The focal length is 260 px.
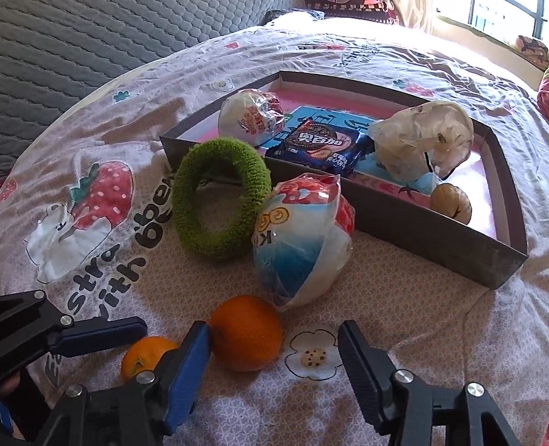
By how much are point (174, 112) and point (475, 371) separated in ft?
1.33

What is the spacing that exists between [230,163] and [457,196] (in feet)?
0.48

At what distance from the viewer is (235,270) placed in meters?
0.15

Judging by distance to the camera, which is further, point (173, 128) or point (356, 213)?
point (173, 128)

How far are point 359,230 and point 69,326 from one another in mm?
185

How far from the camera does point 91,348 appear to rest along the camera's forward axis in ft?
0.33

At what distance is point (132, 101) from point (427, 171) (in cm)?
46.4

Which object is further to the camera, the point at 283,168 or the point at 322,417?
the point at 283,168

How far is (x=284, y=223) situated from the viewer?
0.11m

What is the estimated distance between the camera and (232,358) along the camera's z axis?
10.7 cm

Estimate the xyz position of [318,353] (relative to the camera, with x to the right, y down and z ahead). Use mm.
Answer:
(23, 67, 122)

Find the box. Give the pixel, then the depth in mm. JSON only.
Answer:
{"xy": [426, 238], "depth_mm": 139}

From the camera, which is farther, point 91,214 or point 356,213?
point 91,214

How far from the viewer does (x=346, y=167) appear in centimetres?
17.5

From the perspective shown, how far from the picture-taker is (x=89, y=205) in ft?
0.68

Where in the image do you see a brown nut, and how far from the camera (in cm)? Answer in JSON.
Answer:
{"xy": [450, 201], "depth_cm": 13.7}

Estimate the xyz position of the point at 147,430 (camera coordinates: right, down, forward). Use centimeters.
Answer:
(-3.4, 5.3, 4.6)

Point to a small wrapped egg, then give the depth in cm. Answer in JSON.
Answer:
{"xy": [251, 116], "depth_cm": 20.4}

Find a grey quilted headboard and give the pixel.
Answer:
[46, 47]

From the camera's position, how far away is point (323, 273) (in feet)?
0.36

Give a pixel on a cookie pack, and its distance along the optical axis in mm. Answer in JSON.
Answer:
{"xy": [320, 146], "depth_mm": 184}

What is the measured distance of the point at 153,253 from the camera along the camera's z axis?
6.77 inches

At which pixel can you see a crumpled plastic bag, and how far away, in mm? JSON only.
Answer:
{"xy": [422, 140], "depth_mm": 157}
